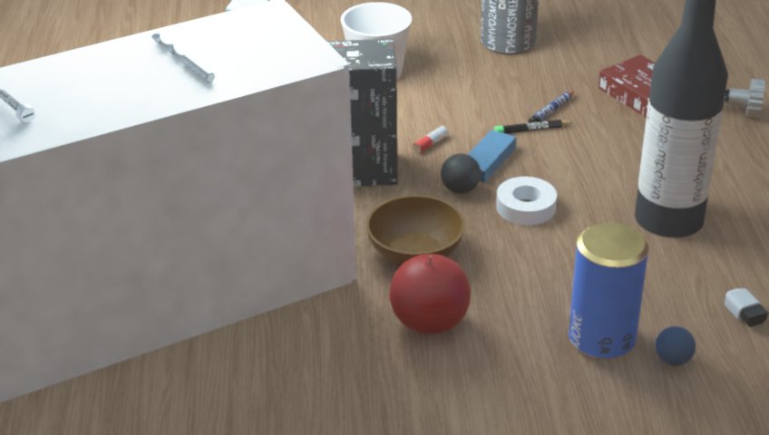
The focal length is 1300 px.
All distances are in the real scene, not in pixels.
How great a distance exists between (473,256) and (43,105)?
0.48m

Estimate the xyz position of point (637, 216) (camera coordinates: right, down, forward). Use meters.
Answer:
(0.279, -0.002, 1.432)

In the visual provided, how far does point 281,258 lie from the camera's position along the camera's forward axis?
1.29 meters

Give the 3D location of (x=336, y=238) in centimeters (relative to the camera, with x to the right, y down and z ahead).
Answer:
(-4.8, 2.2, 131.6)

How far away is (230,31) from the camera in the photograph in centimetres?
126.7

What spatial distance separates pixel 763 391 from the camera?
1221mm

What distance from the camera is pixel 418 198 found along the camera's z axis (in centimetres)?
141.8

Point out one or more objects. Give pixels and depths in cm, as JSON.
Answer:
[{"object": "can", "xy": [608, 290], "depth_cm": 120.4}]

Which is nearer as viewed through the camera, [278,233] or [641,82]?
[278,233]

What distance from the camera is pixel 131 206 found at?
1.18 meters

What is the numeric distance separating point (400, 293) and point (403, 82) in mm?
495

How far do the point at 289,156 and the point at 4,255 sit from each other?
276mm

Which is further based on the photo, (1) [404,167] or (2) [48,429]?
(1) [404,167]

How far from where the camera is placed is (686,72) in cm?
130.0

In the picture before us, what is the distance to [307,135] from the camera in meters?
1.23

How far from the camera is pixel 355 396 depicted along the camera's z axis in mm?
1223

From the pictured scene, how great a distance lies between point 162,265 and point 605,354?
1.415ft

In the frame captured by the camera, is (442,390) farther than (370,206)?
No
